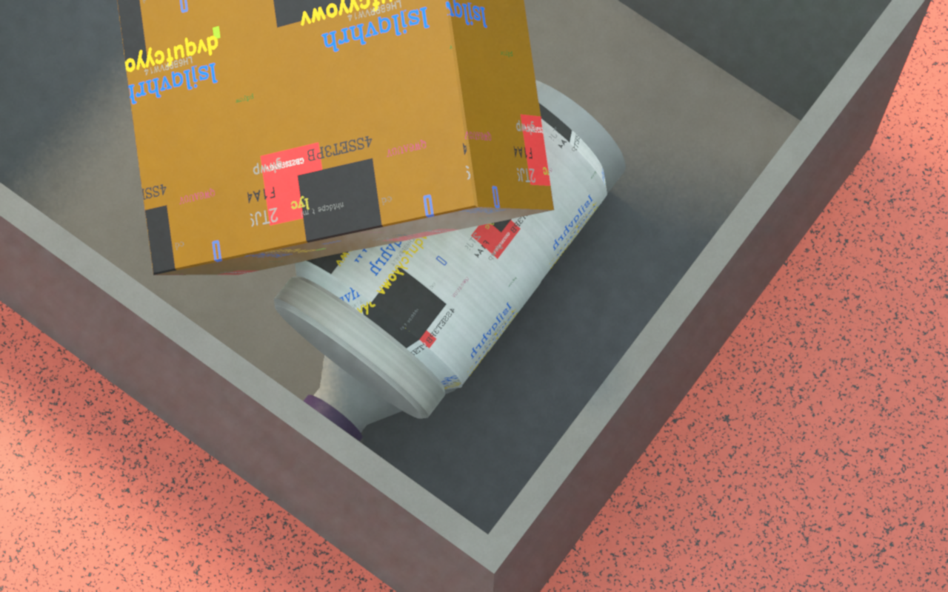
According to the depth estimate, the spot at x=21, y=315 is 1081 mm from the camera.
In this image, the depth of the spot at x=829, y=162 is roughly 1004 mm.
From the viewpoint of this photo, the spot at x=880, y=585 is 1044 mm away.
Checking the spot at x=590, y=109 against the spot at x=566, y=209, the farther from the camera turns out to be the spot at x=590, y=109.
